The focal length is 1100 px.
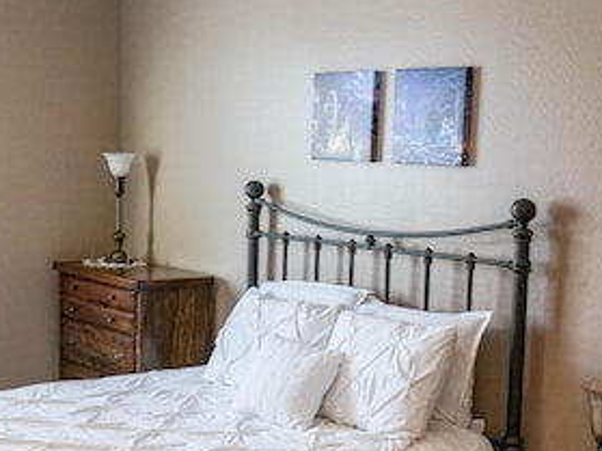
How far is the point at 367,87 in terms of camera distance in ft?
13.8

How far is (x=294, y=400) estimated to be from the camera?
140 inches

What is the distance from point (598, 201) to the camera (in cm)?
349

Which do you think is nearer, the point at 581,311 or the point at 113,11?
the point at 581,311

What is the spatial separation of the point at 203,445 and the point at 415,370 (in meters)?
0.72

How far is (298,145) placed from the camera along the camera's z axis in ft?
14.9

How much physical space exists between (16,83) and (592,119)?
2794 mm

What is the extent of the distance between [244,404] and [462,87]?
51.8 inches

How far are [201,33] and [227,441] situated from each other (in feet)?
7.55

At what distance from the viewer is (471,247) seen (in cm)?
386

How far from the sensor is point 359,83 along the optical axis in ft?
13.9

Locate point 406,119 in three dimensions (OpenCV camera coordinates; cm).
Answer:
(38, -38, 407)

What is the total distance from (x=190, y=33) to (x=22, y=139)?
0.94m

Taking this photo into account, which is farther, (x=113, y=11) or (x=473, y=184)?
(x=113, y=11)

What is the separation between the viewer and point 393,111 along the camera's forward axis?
4120 millimetres

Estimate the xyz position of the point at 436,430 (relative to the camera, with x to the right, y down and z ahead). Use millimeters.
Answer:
(440, 665, 3568)

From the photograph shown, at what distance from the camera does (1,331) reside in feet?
17.0

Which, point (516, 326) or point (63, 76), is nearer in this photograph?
point (516, 326)

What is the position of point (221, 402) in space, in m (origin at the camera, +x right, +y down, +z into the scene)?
(-0.28, 0.62, 3.82)

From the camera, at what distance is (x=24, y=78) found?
5.19 metres

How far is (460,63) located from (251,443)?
1520 millimetres
